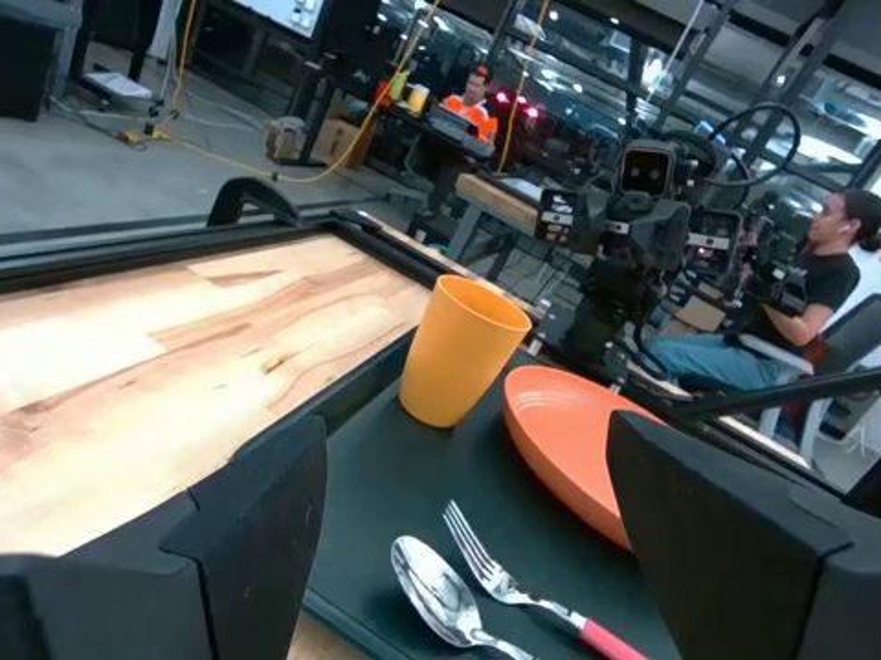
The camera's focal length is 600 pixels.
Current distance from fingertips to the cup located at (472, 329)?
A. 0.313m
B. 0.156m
A
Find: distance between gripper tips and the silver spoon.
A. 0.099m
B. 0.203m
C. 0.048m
B
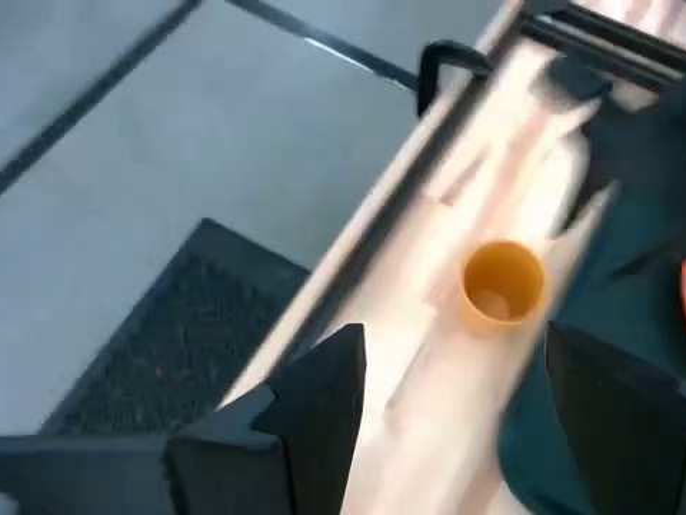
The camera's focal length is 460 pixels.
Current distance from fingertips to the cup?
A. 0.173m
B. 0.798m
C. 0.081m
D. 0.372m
D
